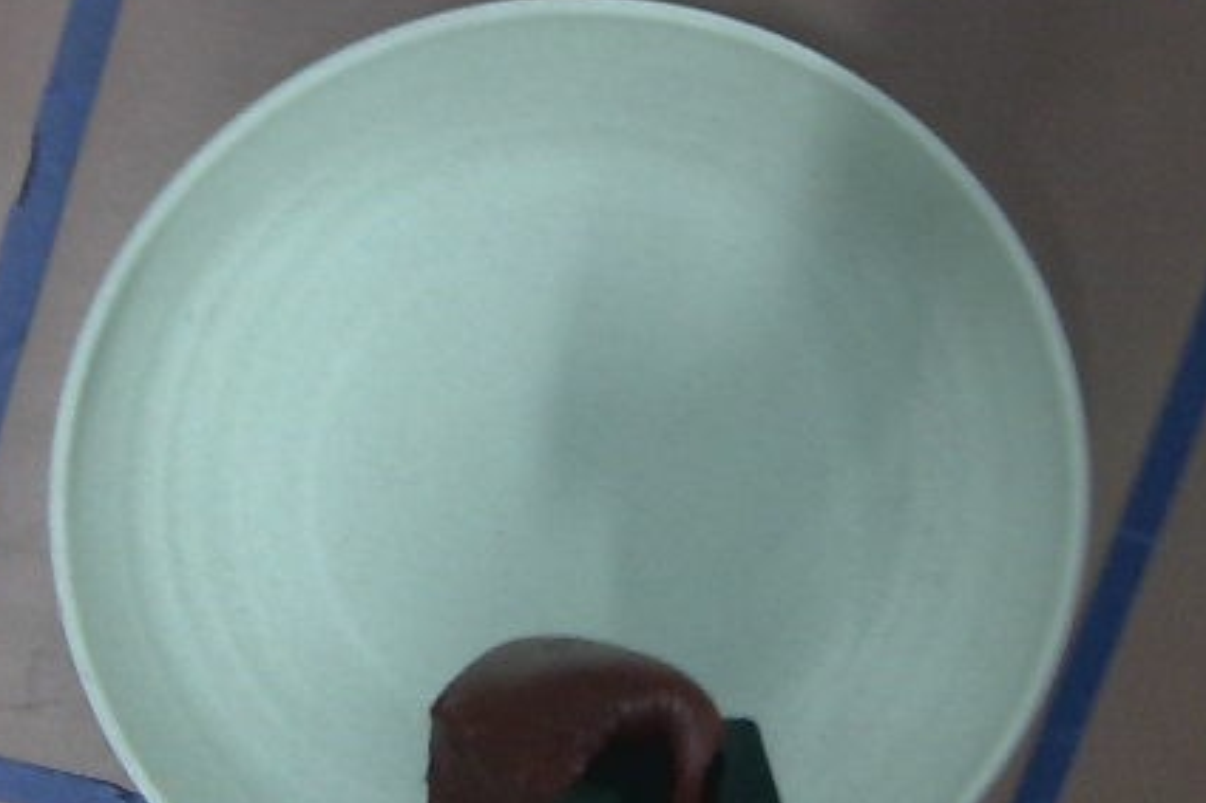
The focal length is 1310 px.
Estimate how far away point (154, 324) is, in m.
0.257
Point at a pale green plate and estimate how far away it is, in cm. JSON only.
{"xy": [583, 313], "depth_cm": 27.2}
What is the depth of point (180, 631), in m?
0.268
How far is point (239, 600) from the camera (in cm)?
27.3
